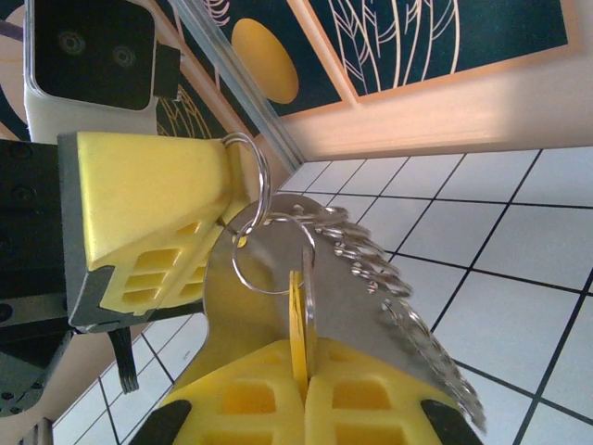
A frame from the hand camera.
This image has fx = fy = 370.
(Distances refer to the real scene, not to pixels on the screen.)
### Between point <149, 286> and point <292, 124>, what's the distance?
29.9 in

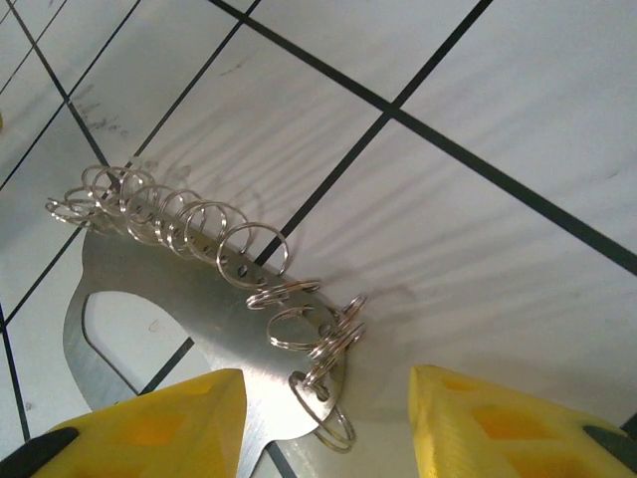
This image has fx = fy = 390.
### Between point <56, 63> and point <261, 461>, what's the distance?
11.7 in

